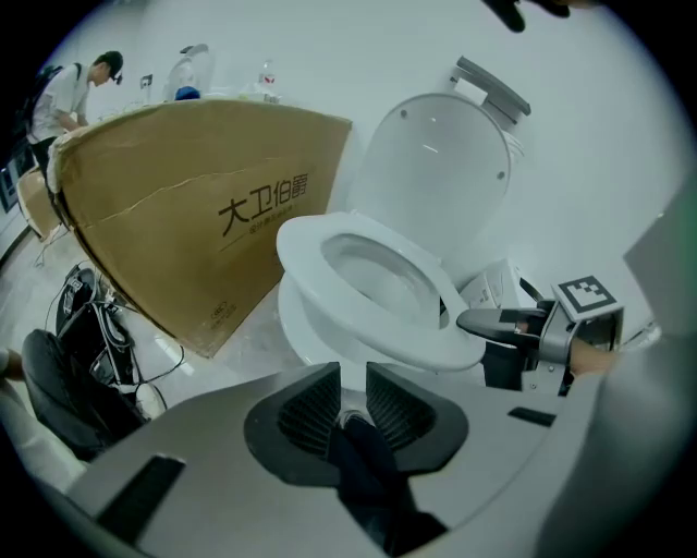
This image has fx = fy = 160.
Q: Checking: how far is the lid at (436, 164) from my camera right now?
A: 32.2 cm.
Q: I'm checking: the surface at (442, 206) further than 20 cm from the camera? Reply YES or NO.
A: YES.
Q: By what amount is the surface at (463, 234) deeper than the surface at (282, 148)?
A: 6.4 cm.
Q: How far does the camera sit from the surface at (298, 130)?
A: 32.7 cm.
Q: Quick one: depth of the surface at (256, 211)?
A: 37.6 cm.
Q: From where this photo was taken, how far away is the surface at (300, 146)?
A: 37.6 cm.
Q: I need to know: is the surface at (305, 195) over 100 cm from the camera? Reply YES or NO.
A: NO.
